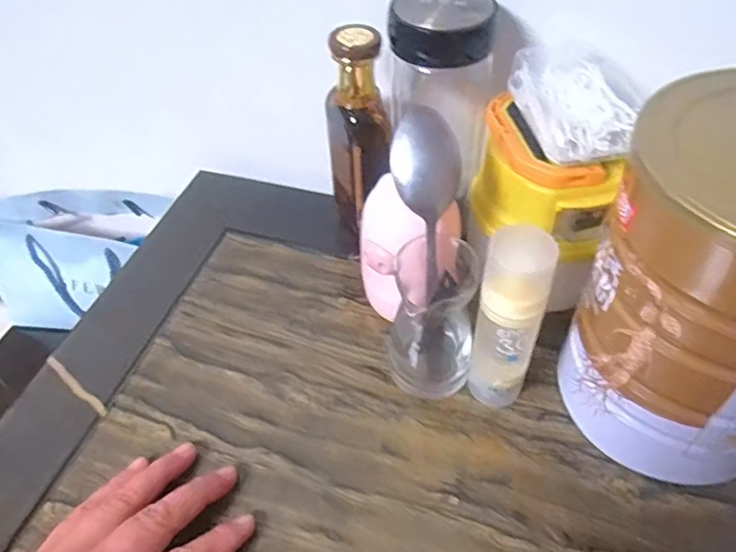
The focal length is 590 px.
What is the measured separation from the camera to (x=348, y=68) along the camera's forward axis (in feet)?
1.24

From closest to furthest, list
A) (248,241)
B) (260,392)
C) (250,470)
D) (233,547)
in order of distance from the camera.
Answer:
(233,547), (250,470), (260,392), (248,241)

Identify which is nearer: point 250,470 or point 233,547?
point 233,547

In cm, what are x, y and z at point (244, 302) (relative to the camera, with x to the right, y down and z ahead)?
(-9.2, 2.0, 44.3)

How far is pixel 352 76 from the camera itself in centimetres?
38.1

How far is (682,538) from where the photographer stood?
0.32 m

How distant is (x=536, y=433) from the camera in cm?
36.7

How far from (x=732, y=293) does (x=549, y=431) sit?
0.14 m

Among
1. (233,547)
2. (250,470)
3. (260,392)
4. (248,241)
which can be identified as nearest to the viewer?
(233,547)

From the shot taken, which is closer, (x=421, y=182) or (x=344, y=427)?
(x=421, y=182)

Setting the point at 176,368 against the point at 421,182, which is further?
the point at 176,368

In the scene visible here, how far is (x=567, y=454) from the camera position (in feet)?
1.17

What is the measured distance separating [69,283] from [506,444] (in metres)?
0.43

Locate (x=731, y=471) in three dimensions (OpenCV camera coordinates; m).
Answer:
(0.206, 0.111, 0.336)

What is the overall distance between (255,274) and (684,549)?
12.84 inches

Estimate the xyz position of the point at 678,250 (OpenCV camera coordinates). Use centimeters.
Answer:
(13.7, -1.1, 26.2)

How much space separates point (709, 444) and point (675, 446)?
0.059 ft

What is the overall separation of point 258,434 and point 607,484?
21.1 centimetres

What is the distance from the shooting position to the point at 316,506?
0.34 metres

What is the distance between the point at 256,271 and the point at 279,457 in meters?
0.15

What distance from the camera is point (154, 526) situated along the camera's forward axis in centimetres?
30.0

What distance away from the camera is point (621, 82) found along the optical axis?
1.145 feet

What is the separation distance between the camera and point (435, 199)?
1.087 ft
